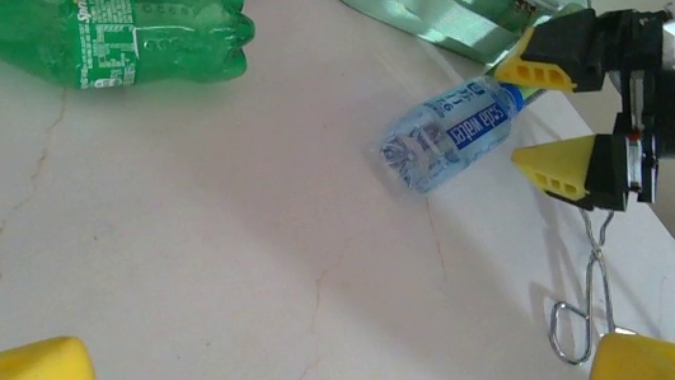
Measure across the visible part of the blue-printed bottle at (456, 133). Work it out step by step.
True span ~ 5.3 cm
Endpoints: (433, 98), (474, 161)
Apparent span = sqrt((474 - 433)**2 + (161 - 98)**2) = 75 px
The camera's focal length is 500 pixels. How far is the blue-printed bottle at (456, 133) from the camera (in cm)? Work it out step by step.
Distance = focal length * true span / apparent span = 500 * 5.3 / 75 = 35.3 cm
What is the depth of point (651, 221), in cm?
53.4
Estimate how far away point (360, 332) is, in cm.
30.0
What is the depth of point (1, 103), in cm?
25.8
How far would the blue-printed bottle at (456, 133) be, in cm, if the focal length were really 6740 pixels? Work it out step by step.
Distance = focal length * true span / apparent span = 6740 * 5.3 / 75 = 476.3 cm
